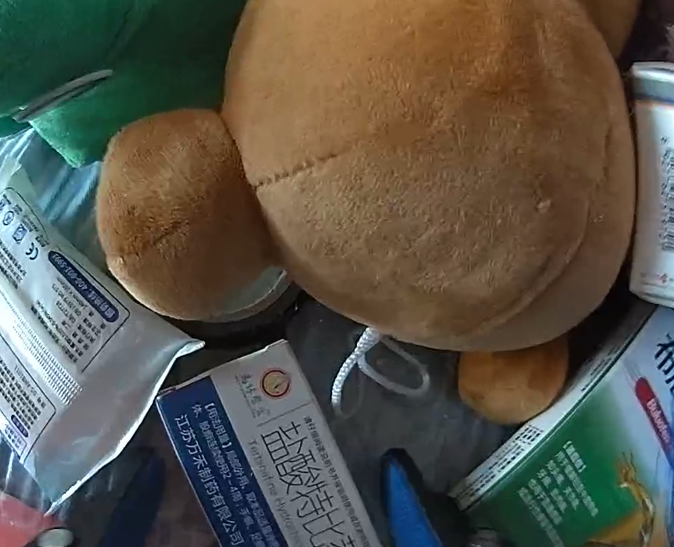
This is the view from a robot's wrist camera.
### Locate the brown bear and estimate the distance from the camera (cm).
(418, 137), 6.4 centimeters

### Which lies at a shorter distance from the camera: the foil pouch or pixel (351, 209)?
Pixel (351, 209).

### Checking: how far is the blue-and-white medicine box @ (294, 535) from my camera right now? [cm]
9.1 centimeters.

